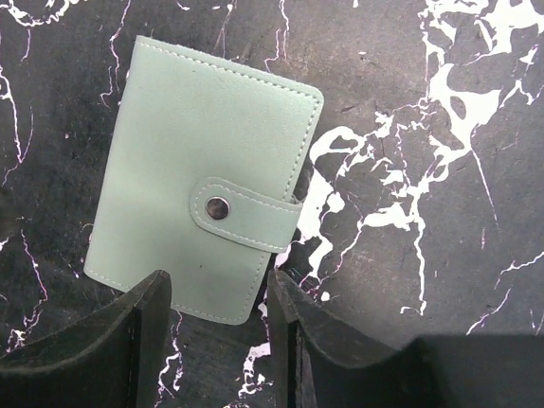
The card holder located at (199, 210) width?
80 millimeters
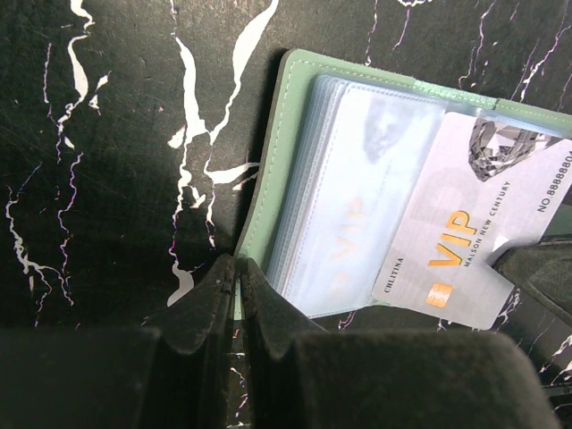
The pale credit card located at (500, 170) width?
54 millimeters
